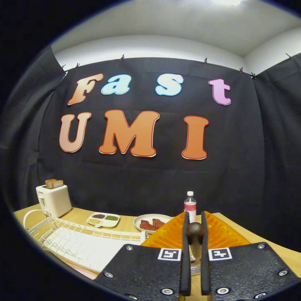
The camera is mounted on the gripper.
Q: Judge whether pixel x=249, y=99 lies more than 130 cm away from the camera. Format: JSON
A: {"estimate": false}
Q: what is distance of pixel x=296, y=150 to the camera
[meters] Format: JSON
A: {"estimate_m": 0.435}
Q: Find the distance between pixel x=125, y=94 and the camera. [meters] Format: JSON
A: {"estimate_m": 0.854}
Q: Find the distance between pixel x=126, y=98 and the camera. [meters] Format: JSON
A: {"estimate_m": 0.845}
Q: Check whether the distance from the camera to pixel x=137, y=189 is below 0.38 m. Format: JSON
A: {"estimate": false}
